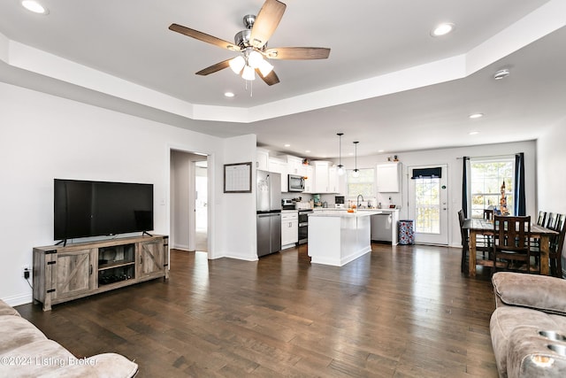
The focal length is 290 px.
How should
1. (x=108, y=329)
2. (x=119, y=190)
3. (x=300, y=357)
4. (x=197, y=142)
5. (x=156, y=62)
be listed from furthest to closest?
1. (x=197, y=142)
2. (x=119, y=190)
3. (x=156, y=62)
4. (x=108, y=329)
5. (x=300, y=357)

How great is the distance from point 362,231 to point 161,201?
4012 millimetres

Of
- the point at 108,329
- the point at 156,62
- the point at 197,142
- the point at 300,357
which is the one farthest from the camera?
the point at 197,142

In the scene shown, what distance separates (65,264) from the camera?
325 cm

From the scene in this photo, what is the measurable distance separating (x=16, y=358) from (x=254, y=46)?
232 centimetres

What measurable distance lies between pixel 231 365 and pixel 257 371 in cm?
21

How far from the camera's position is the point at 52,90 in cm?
341

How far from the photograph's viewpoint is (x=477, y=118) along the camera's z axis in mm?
4590

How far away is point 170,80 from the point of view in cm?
366

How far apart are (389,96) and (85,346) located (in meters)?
4.00

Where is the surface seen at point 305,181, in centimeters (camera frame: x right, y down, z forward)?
(63, -20, 809)

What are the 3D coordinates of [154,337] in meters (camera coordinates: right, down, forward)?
(-1.12, 1.29, 2.51)

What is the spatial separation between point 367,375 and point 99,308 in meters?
2.87

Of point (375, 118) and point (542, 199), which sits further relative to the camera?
point (542, 199)

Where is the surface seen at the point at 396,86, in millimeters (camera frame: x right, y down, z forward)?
(1347, -1216, 3410)

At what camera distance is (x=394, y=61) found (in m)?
3.17

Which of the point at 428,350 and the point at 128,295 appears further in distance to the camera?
the point at 128,295

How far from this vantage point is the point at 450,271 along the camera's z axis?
4699mm

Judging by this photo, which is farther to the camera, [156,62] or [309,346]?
[156,62]

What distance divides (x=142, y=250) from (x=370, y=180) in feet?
20.8

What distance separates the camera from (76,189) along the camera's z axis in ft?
11.6

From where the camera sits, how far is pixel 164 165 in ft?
15.8

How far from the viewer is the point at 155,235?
167 inches
